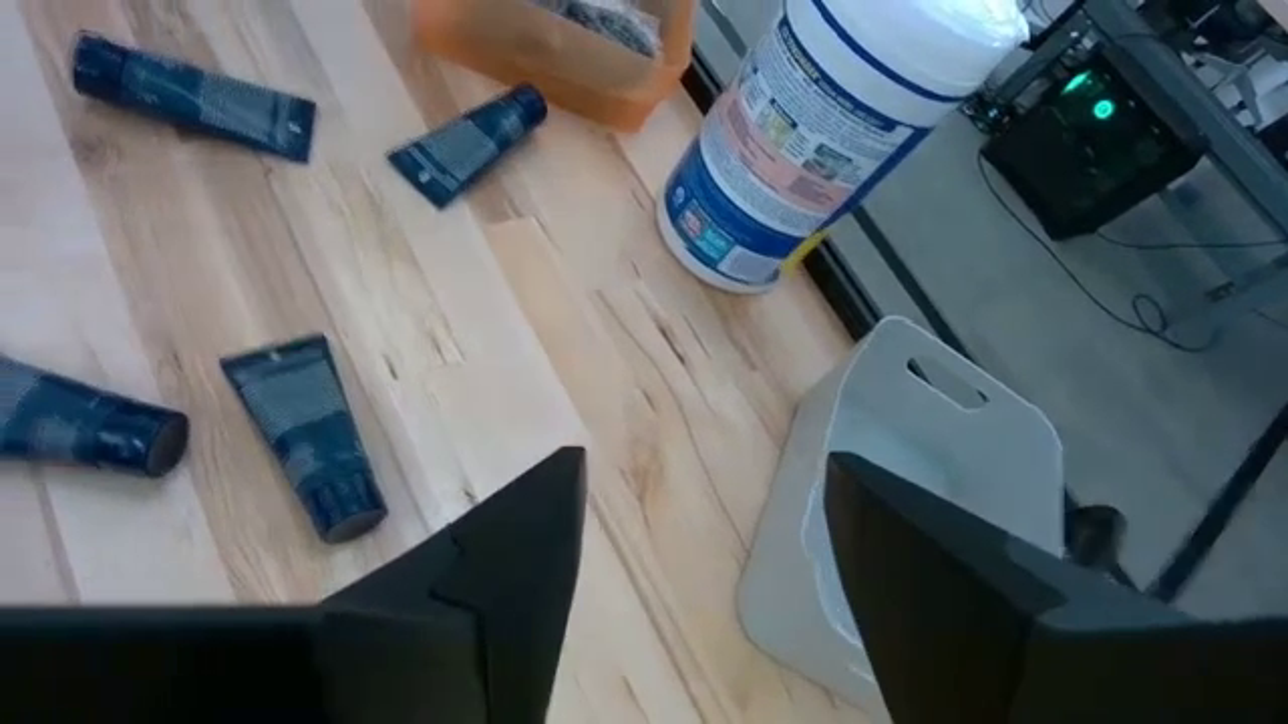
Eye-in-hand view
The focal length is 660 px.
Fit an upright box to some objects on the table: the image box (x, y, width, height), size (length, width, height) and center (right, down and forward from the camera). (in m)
dark blue tube: [221, 336, 165, 207]; [0.101, 0.041, 0.027]; [-0.145, 0.032, 0.290] m
dark blue tube: [72, 32, 244, 131]; [0.102, 0.035, 0.029]; [-0.230, -0.136, 0.341] m
dark blue tube: [388, 84, 159, 125]; [0.096, 0.042, 0.027]; [-0.102, -0.134, 0.406] m

